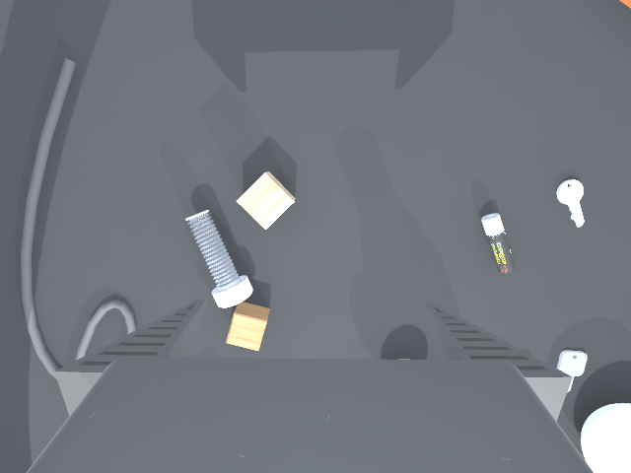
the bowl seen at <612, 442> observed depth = 35 cm.
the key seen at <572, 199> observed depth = 30 cm.
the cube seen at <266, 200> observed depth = 26 cm.
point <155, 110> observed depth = 28 cm.
